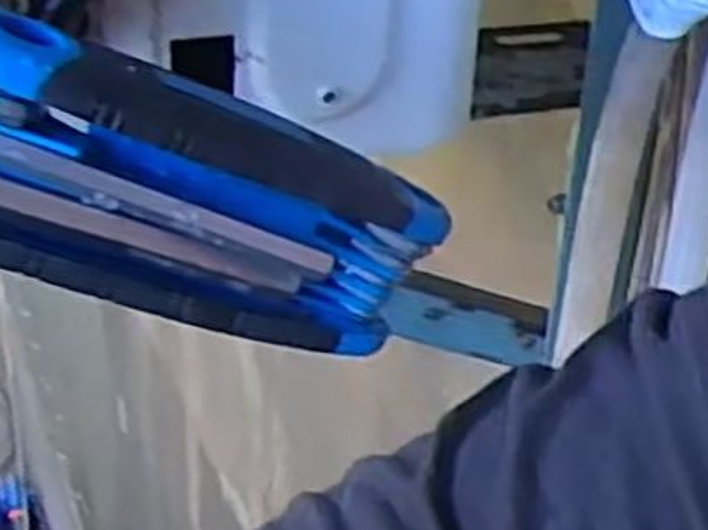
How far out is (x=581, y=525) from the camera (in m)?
0.227

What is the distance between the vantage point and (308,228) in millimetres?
248

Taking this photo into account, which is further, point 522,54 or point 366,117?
point 522,54

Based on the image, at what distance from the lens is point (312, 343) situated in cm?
25.2

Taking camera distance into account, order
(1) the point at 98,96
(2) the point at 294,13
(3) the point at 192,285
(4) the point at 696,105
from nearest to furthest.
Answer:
1. (1) the point at 98,96
2. (3) the point at 192,285
3. (2) the point at 294,13
4. (4) the point at 696,105

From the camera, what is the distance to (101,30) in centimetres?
31.1

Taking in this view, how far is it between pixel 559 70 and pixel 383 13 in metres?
0.178

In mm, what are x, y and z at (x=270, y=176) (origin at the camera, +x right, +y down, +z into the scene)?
(-16, -17, 238)

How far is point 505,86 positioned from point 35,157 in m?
0.301

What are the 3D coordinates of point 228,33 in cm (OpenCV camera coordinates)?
(-3.3, -6.2, 32.4)

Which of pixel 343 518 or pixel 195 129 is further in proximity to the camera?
pixel 343 518

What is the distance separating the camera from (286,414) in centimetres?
120.6

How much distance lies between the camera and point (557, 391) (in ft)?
0.797

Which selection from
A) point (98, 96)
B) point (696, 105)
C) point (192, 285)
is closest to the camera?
point (98, 96)

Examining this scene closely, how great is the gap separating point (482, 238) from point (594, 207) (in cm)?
26.0

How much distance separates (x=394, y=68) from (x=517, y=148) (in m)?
0.324

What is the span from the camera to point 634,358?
234 mm

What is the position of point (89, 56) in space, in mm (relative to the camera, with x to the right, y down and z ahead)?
(-46, -36, 213)

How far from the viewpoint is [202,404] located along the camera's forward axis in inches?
56.01

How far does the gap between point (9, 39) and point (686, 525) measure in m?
0.148

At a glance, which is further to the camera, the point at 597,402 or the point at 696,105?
the point at 696,105

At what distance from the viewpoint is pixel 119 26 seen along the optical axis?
12.30 inches

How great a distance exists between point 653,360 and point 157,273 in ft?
0.312
